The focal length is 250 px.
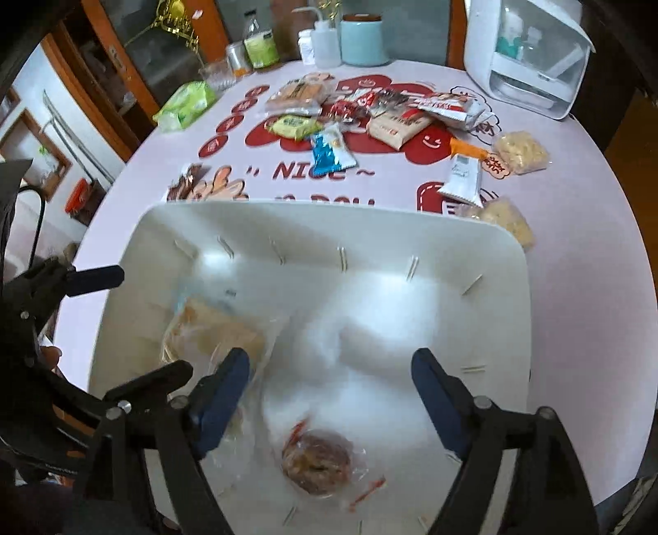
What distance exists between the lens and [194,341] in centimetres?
17.6

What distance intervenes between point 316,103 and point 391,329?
0.331m

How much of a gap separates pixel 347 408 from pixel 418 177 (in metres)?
0.256

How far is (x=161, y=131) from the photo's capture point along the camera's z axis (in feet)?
1.385

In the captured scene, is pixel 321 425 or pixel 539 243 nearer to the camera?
pixel 321 425

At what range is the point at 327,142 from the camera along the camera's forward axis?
0.276m

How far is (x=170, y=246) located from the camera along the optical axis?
22.6cm

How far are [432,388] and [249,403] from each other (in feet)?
0.539

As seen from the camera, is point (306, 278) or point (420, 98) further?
point (420, 98)

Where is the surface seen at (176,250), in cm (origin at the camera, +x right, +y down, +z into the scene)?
(-16.7, -3.5, 23.4)

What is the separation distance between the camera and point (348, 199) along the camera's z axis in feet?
0.865

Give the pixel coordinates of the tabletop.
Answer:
(596, 288)

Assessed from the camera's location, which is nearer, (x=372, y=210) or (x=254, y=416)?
(x=372, y=210)

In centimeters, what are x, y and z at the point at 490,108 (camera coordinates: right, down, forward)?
(30.6, -33.4, 31.8)

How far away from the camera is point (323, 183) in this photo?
27.7 centimetres

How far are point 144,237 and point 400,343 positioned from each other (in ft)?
0.841

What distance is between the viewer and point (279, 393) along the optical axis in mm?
197

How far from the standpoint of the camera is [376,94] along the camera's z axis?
0.981 feet
